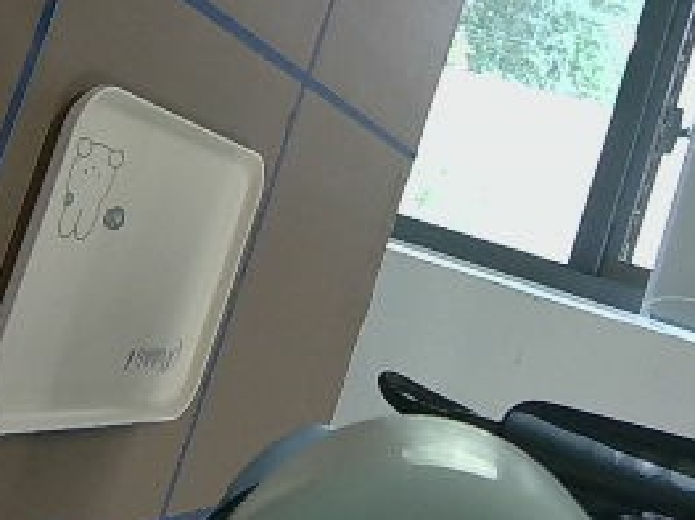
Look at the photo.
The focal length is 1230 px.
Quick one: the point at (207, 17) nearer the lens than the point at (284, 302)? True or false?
True

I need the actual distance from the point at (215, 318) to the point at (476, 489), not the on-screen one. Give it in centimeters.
About 86.8 centimeters, straight-line.

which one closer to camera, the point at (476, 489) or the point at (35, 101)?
The point at (476, 489) is nearer.

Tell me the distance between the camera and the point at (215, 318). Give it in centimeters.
The point at (215, 318) sits about 102.4 centimeters away.

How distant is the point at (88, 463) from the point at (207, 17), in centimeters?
Looks like 33.2 centimeters.

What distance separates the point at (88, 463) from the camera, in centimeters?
Its depth is about 89.9 centimeters.

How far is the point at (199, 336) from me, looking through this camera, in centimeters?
100.7 centimeters.

